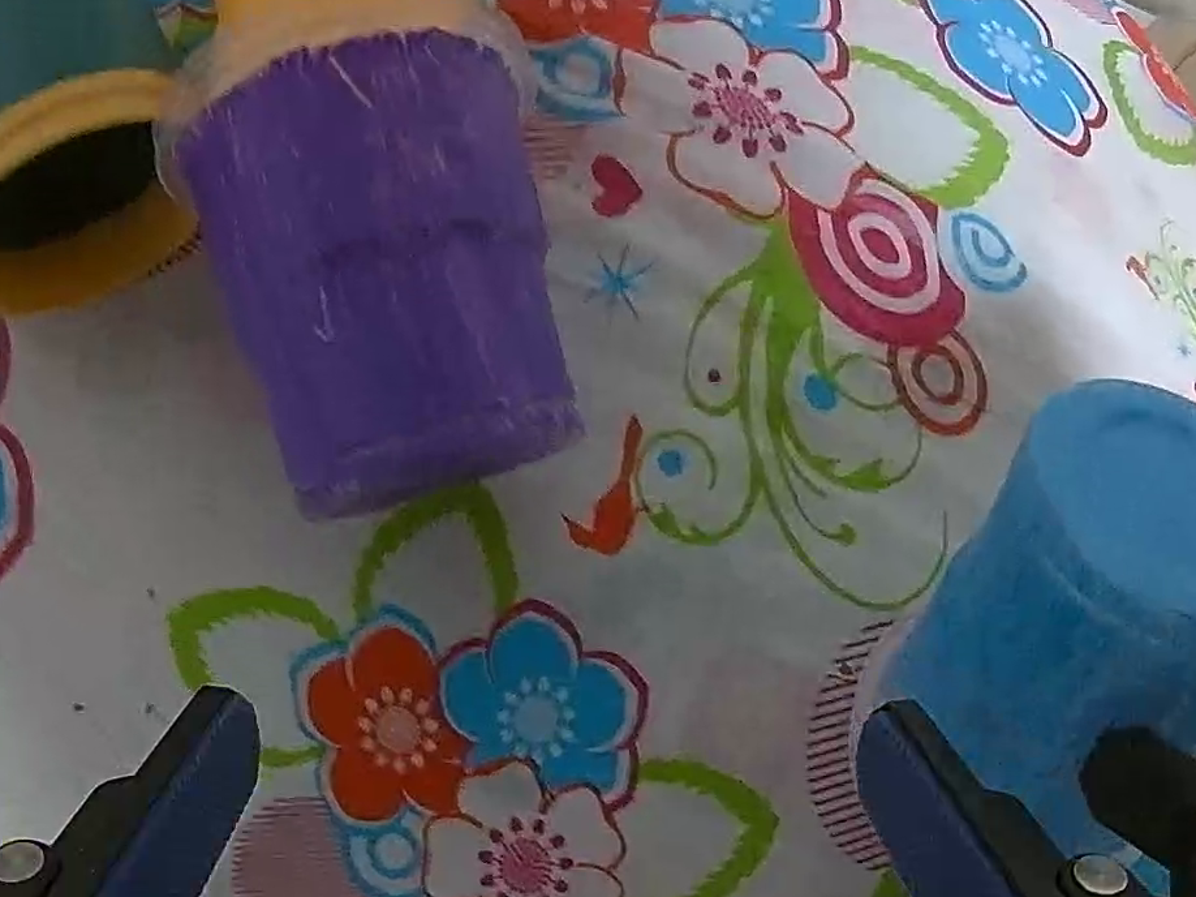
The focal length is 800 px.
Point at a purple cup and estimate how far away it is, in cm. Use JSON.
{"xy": [360, 187], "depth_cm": 11.4}
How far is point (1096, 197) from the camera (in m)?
0.215
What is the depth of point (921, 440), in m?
0.183
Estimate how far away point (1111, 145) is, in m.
0.225
